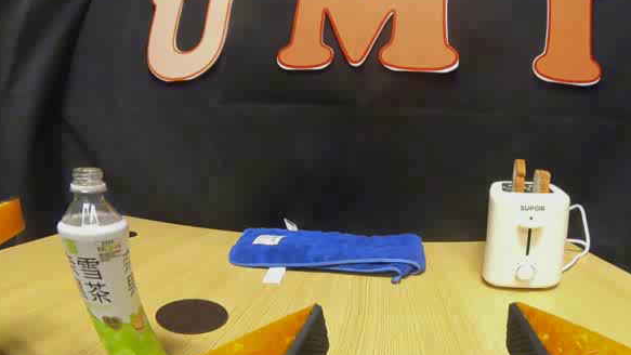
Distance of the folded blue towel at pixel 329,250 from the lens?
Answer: Roughly 688 millimeters.
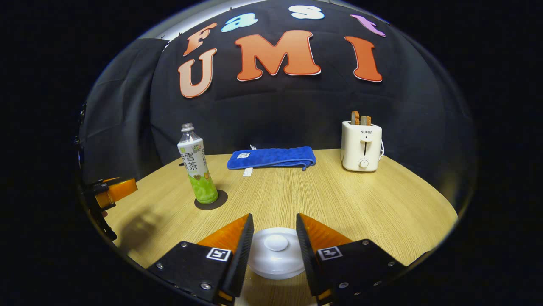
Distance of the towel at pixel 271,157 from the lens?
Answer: Roughly 603 millimeters.
